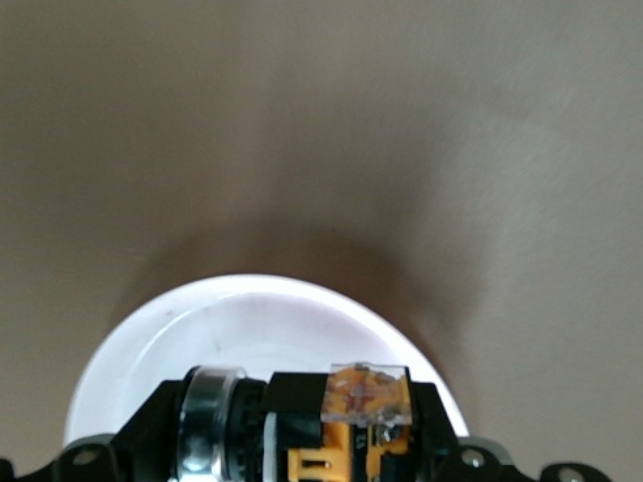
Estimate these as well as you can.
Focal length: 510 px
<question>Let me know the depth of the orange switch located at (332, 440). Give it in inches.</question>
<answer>5.1 in</answer>
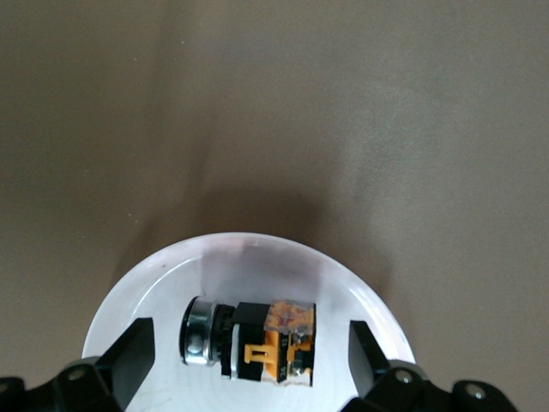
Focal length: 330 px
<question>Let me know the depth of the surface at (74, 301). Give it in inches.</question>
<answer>8.0 in</answer>
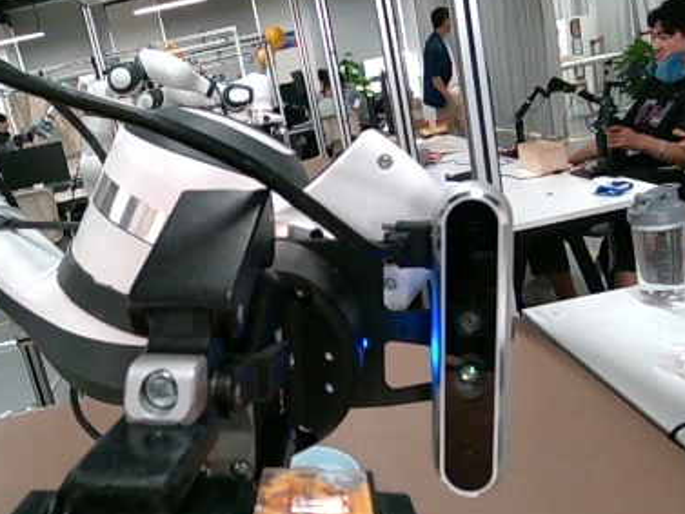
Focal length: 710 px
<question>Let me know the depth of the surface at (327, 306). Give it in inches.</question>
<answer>10.8 in</answer>
